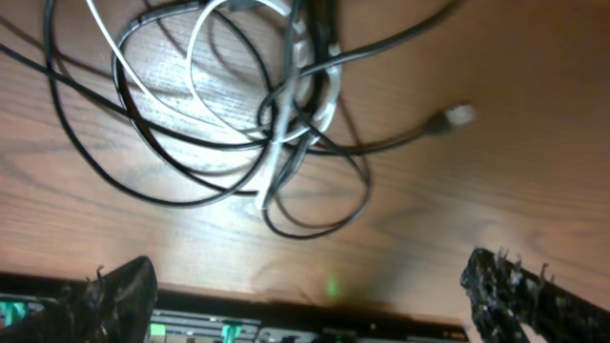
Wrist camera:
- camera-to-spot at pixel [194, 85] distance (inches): 9
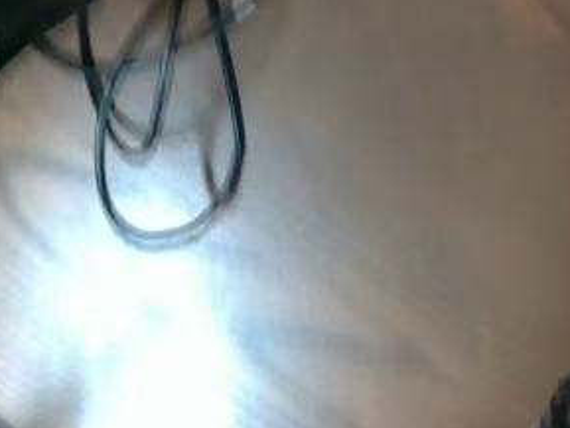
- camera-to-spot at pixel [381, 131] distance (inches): 14
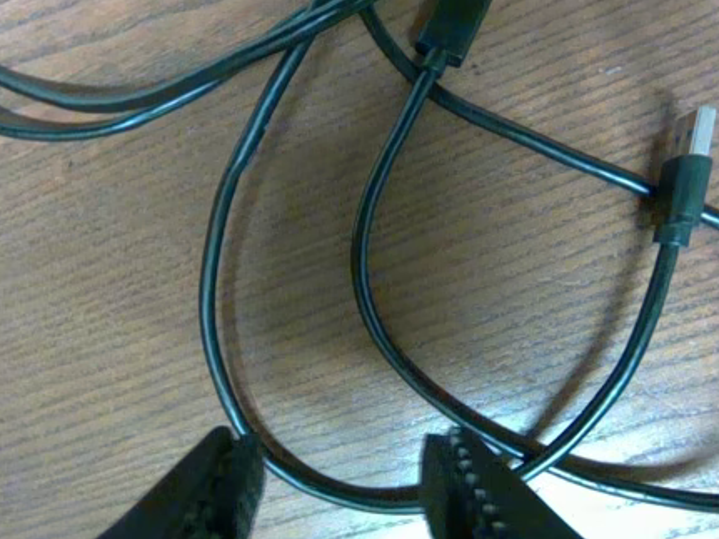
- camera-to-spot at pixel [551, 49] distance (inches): 6
